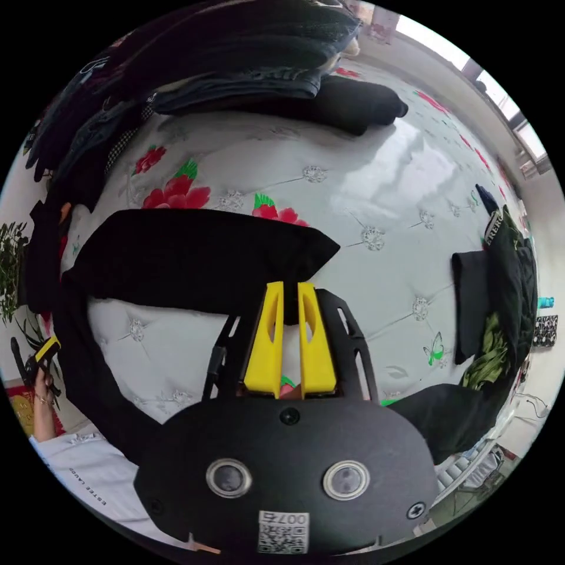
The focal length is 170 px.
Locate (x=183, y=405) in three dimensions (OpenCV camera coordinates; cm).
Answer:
(-15.8, 18.9, 19.6)

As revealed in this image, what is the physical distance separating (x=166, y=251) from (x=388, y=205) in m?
0.36

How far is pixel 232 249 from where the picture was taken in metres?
0.21

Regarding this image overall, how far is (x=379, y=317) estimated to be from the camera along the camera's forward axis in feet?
0.68

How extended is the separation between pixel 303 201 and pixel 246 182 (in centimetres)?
9.4

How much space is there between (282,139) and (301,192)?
13.2cm

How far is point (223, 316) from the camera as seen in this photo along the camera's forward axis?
20.8 centimetres

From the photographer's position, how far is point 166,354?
0.668 ft

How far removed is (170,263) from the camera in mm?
210

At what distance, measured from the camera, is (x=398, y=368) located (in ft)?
0.66

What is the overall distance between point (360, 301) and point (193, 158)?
37.8cm

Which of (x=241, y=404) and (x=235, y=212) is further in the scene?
(x=235, y=212)

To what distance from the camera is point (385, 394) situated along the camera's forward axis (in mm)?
196

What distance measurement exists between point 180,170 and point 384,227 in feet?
1.20

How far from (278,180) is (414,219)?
239 mm

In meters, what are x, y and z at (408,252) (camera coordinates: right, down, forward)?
(0.202, -0.055, 0.214)

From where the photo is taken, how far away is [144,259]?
209 mm

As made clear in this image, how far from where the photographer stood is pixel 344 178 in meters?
0.22

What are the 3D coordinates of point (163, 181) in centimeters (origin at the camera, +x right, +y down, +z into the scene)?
(-22.3, -19.9, 22.7)

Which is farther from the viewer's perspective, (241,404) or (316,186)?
(316,186)

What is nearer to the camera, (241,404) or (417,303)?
(241,404)
